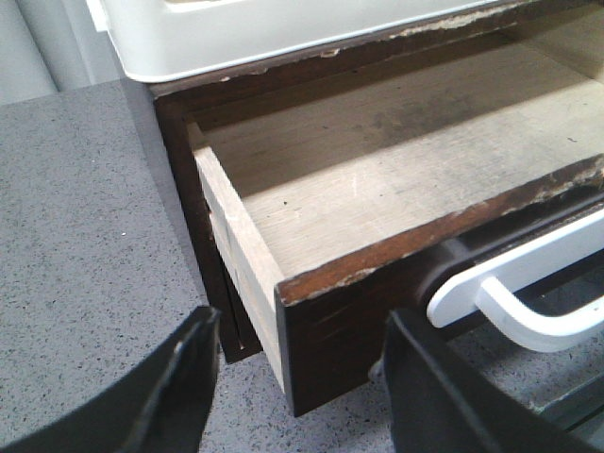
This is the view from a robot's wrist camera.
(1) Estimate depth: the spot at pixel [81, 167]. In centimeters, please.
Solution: 51.5 cm.
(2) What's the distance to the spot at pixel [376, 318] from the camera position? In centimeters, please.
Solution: 16.1 cm.
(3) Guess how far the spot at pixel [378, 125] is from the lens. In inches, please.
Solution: 13.1 in.
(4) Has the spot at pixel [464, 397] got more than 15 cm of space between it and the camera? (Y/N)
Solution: N.
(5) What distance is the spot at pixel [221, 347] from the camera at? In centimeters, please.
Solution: 31.6 cm.
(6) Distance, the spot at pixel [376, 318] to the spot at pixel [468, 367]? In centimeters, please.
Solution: 7.6 cm.
